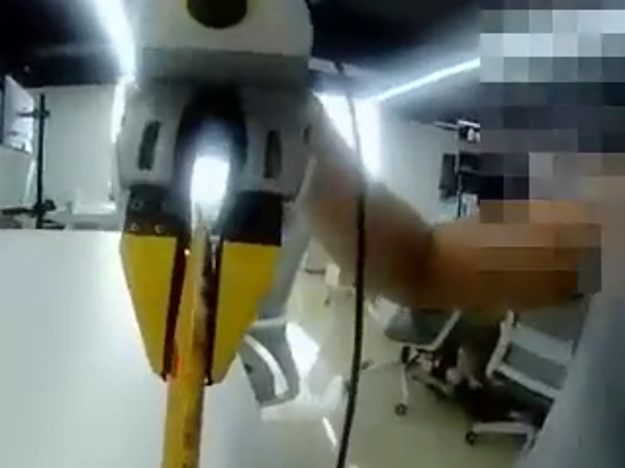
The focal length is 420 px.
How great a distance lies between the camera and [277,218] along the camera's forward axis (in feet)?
0.471

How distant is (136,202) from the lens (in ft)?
0.443

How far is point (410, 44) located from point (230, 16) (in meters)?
4.256

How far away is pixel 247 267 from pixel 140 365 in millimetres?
362

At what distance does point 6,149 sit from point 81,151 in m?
2.620

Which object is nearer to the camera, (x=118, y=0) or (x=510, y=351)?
(x=510, y=351)

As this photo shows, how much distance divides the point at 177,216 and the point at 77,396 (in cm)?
29.7

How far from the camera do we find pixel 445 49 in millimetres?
3797

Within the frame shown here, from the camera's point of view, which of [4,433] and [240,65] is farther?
[4,433]

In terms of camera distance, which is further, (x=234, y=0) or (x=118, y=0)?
(x=118, y=0)

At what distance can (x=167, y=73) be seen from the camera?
15.2 cm

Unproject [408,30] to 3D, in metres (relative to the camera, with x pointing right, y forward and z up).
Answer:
(1.021, 3.528, 1.900)

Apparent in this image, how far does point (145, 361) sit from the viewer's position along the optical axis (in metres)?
0.434

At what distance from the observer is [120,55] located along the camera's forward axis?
4.199 metres

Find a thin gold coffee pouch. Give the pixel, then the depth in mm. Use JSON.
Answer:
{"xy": [183, 410], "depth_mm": 109}

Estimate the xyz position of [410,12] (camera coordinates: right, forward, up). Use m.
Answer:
(0.978, 3.196, 1.907)

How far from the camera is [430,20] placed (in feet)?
10.735

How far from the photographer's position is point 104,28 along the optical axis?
3504mm
